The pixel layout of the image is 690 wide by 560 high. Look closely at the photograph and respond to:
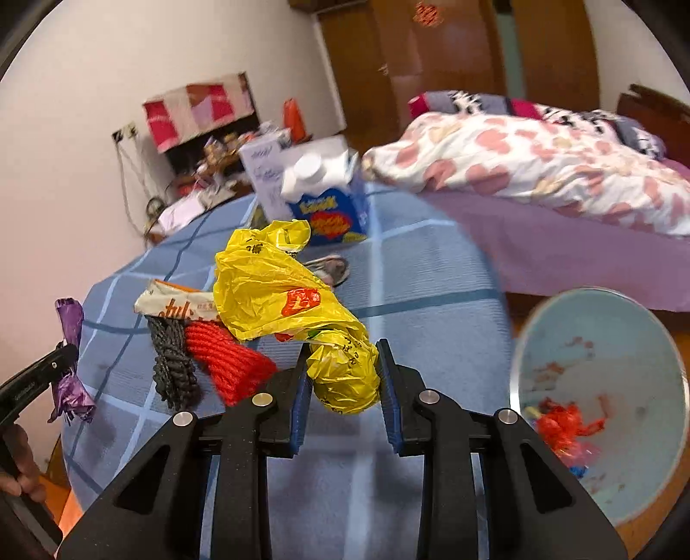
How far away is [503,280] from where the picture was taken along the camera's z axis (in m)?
0.694

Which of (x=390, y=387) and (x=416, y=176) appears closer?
(x=390, y=387)

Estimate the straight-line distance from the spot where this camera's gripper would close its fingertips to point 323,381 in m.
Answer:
0.036

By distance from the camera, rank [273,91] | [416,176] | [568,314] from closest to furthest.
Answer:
1. [568,314]
2. [416,176]
3. [273,91]

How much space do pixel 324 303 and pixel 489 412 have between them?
0.388 feet

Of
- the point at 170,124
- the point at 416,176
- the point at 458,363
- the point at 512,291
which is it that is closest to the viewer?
the point at 458,363

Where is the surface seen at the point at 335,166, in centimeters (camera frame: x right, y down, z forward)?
(-0.6, -11.2, 24.2)

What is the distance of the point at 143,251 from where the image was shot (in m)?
1.265

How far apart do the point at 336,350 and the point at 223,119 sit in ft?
6.430

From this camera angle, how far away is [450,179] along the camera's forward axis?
59.6cm

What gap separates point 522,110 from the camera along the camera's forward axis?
0.978m

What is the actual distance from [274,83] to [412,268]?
2.837 metres

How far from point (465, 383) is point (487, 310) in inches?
2.46

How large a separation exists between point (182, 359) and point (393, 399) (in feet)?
0.552

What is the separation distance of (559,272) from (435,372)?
2.404 feet

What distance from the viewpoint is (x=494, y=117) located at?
0.932 m

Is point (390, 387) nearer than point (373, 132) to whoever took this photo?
Yes

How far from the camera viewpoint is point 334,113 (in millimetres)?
3353

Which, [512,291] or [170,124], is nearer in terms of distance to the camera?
[512,291]

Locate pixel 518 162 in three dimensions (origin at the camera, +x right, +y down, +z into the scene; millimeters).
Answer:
(437, -297, 500)

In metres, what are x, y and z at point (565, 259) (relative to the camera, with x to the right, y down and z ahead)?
(0.639, -0.066, 0.558)

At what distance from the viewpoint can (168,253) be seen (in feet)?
1.303

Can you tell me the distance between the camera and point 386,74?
2698mm

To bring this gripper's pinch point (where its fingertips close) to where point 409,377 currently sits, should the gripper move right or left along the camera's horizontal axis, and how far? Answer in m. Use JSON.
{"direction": "right", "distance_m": 0.024}

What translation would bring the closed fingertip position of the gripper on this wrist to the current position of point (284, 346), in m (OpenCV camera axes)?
(-0.047, 0.016, 0.080)

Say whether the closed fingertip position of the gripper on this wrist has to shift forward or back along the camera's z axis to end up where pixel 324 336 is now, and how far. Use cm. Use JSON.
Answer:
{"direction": "back", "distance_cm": 3.0}

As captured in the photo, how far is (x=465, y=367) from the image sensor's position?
15.1 cm
